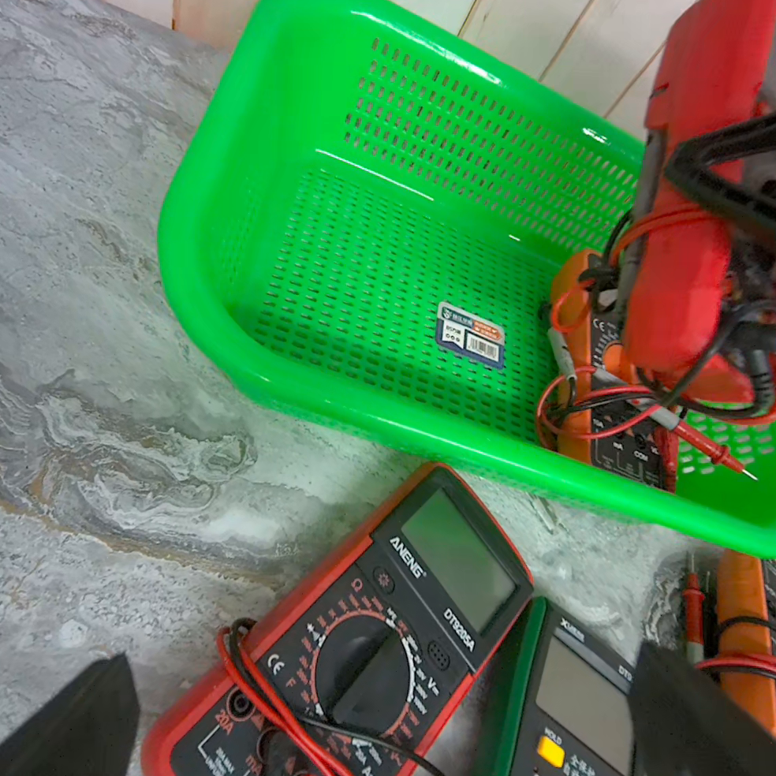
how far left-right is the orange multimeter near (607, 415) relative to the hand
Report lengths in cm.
Right by 13.9 cm
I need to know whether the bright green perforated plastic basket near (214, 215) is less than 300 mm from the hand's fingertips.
Yes
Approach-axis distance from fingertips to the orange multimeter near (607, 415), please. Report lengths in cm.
22.1 cm
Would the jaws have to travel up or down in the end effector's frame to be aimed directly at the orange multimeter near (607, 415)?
Down
